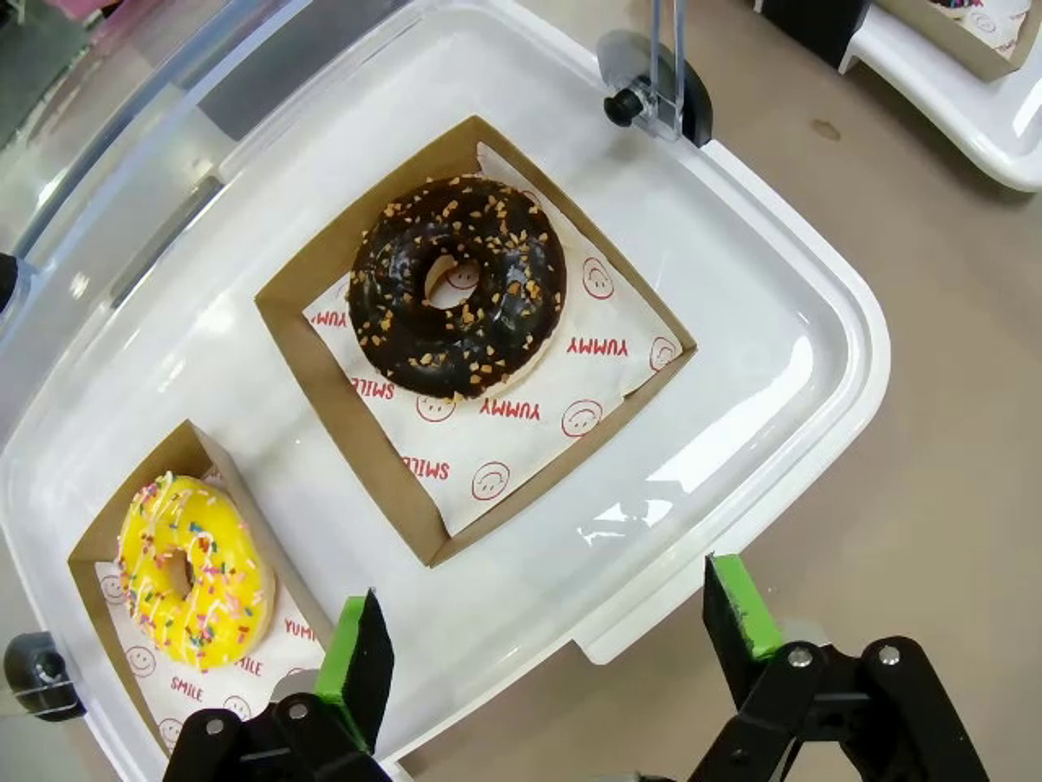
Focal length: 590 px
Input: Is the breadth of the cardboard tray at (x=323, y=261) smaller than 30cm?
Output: Yep
